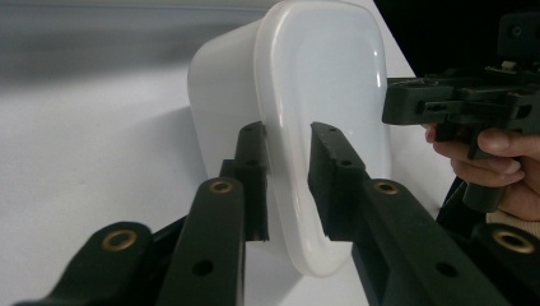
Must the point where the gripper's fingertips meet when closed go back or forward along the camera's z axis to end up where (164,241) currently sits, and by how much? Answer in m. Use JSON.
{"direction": "back", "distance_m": 0.041}

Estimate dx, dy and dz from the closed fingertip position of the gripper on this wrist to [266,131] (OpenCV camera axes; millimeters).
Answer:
(-6, -4, 5)

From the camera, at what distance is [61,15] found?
14.9 cm

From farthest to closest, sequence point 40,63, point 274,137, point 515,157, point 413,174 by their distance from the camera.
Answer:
1. point 413,174
2. point 515,157
3. point 40,63
4. point 274,137

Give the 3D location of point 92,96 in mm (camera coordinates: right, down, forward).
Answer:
(-94, -30, 146)

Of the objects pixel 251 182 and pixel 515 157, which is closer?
pixel 251 182

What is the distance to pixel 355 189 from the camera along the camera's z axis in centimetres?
7.9

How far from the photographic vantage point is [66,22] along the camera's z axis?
0.150m

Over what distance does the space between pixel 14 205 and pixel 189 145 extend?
8.4 cm

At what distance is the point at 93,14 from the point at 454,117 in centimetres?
23.0

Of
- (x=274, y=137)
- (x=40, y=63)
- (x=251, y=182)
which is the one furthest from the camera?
(x=40, y=63)

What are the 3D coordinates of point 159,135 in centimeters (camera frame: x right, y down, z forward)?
(-6.4, -1.0, 16.1)

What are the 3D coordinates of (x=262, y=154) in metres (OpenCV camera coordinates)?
(-0.002, 0.001, 0.089)

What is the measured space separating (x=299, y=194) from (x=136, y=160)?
91mm

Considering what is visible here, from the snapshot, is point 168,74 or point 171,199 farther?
point 168,74

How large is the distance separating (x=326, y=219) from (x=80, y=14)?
175 mm

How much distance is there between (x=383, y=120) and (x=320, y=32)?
0.080m

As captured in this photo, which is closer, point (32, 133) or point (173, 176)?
point (32, 133)

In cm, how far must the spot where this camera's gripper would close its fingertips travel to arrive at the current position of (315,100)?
3.3

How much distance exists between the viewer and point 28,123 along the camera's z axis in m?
0.125

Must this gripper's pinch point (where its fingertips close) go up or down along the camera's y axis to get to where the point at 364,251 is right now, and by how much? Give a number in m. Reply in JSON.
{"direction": "down", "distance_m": 0.031}

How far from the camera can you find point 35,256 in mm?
112

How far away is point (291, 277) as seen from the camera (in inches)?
7.25

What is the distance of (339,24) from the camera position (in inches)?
5.37

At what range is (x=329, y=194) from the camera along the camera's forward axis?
0.268ft

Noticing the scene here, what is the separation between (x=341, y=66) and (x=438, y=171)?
1.132 ft

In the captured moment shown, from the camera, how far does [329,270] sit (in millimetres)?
131
